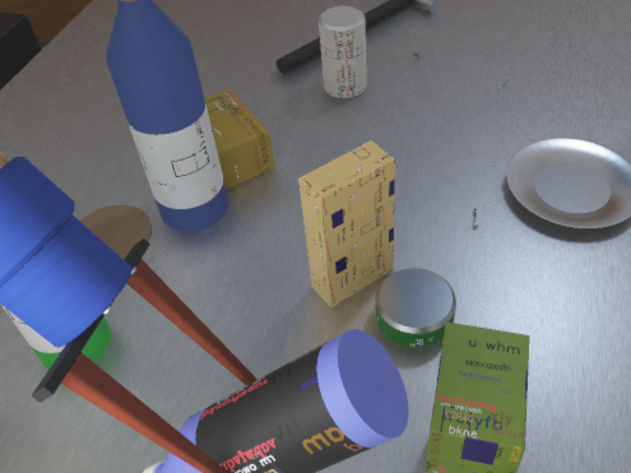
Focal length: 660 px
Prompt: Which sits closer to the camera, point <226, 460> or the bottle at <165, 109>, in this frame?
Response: point <226, 460>

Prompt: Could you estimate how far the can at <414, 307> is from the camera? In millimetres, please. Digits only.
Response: 683

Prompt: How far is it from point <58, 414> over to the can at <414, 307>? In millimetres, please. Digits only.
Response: 373

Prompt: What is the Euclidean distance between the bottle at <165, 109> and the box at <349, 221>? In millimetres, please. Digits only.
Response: 228

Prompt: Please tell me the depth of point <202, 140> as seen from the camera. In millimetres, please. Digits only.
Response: 746

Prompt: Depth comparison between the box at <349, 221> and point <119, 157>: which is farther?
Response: point <119, 157>

